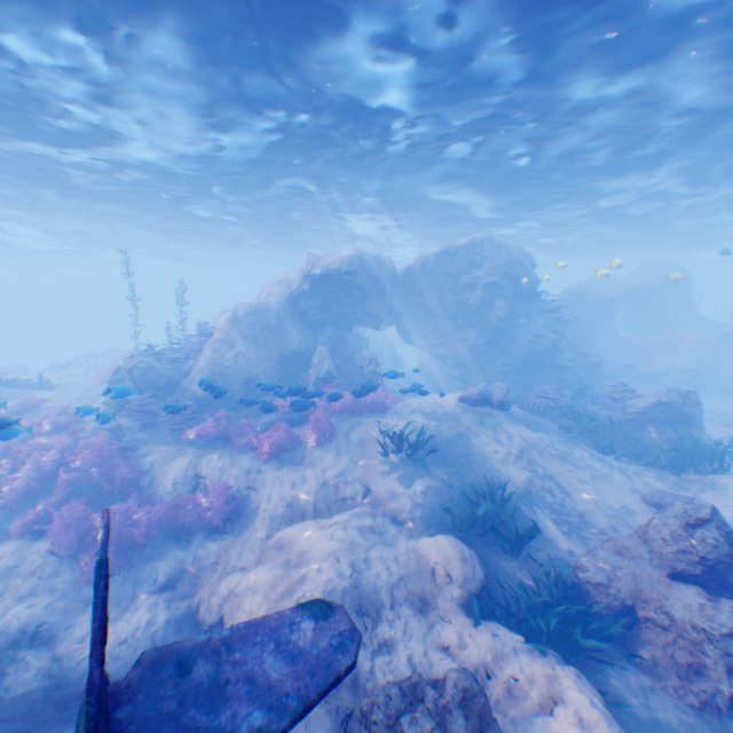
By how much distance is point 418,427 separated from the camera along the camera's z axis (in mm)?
12555

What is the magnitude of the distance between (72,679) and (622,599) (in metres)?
10.4

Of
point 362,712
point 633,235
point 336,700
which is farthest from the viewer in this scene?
point 633,235

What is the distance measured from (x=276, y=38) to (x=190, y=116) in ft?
17.8

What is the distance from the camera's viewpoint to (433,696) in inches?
164

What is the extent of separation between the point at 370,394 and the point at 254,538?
6.67m

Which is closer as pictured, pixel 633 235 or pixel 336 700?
pixel 336 700

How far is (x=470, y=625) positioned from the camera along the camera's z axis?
631 centimetres

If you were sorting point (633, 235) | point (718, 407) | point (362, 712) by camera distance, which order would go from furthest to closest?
point (633, 235)
point (718, 407)
point (362, 712)

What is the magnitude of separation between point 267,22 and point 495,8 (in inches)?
212

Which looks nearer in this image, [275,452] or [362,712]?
[362,712]

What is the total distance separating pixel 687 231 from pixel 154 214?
42.8 metres

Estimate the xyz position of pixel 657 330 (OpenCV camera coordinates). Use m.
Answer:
(25.36, -3.14, 31.89)

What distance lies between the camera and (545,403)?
1620 cm

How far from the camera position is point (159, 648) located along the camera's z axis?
12.8 feet

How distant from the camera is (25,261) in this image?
160 feet

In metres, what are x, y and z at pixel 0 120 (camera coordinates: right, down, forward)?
(-13.34, -8.95, 13.36)

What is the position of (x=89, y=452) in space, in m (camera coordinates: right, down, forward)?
(-8.53, 2.67, 11.30)

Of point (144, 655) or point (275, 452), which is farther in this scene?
point (275, 452)

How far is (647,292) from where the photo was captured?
30484mm

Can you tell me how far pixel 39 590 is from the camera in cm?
869

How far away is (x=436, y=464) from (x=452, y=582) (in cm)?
404

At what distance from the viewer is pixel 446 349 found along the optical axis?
70.3ft
